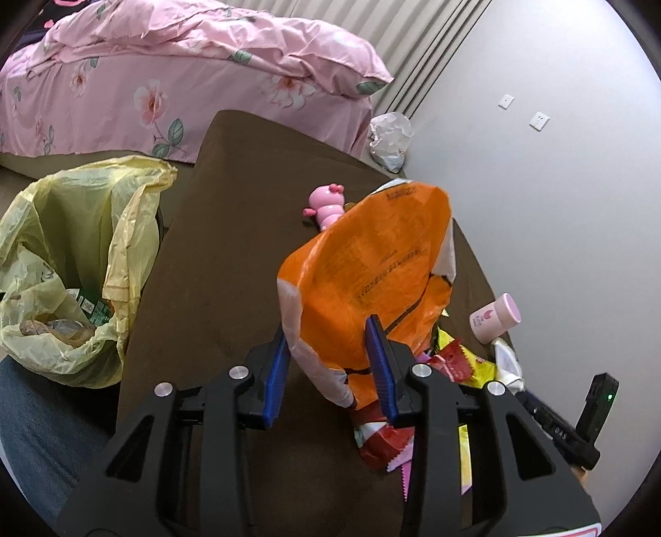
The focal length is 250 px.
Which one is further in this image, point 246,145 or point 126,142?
point 126,142

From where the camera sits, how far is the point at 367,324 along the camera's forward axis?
10.8 centimetres

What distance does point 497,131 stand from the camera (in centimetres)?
93.9

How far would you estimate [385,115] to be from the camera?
5.513 feet

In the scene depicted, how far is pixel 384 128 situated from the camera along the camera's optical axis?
1630mm

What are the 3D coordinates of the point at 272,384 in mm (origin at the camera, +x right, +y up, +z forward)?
(-18, -39, 74)

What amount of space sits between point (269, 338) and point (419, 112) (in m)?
2.274

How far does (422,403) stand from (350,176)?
0.360m

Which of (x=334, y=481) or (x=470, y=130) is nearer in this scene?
(x=334, y=481)

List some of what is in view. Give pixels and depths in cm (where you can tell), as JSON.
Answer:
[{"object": "pink toy", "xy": [326, 203], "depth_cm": 24.9}, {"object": "pink bed", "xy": [165, 70]}, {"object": "large orange snack bag", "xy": [372, 273]}, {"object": "brown table", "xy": [231, 231], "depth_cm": 19.8}, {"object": "yellow-lined trash bin", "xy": [70, 264]}]

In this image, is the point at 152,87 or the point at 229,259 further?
the point at 152,87

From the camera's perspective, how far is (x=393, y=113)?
1.680 m

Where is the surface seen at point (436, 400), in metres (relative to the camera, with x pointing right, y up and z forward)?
(0.031, -0.039, 0.060)

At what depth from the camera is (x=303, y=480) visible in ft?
0.364

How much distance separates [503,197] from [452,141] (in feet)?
2.097

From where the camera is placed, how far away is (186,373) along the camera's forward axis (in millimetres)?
120

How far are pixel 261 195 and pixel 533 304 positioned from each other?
886 millimetres

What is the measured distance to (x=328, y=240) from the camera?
0.333 feet
